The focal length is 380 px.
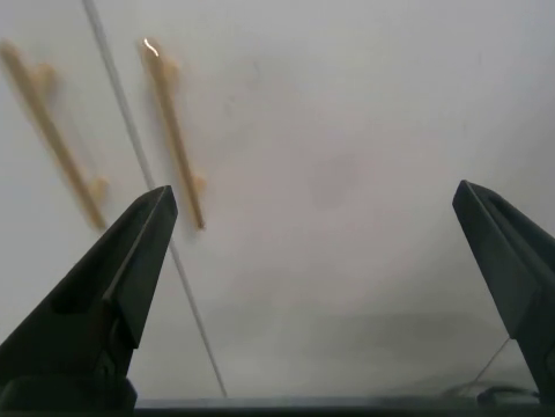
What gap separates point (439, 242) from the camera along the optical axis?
0.346 m

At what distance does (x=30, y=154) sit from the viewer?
27.5 cm

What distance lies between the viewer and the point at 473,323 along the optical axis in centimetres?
46.8

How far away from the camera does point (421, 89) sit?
0.236 metres

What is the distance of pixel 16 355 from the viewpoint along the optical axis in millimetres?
69

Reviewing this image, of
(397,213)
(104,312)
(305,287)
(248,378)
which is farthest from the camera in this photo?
(248,378)

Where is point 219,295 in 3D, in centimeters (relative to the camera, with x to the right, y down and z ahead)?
(-6.5, 9.7, 41.3)

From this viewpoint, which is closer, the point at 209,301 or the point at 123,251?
the point at 123,251

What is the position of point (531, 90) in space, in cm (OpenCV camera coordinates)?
(16.6, -7.7, 23.6)

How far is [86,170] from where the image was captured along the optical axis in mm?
285

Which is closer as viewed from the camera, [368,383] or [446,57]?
[446,57]

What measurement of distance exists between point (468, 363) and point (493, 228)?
57.3cm

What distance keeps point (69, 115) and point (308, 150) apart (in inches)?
6.41

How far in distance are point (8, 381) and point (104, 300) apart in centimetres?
2.2

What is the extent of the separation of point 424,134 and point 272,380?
0.497 m

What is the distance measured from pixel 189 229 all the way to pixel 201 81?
0.471 ft

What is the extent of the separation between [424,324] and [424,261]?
0.476 feet

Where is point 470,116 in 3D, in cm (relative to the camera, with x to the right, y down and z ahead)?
(13.2, -6.3, 25.0)

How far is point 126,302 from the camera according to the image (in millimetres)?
88

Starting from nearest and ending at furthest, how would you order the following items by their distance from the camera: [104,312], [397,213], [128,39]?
1. [104,312]
2. [128,39]
3. [397,213]

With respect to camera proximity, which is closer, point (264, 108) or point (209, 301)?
point (264, 108)

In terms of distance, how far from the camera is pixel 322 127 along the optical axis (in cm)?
25.7

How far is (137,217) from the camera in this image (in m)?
0.108
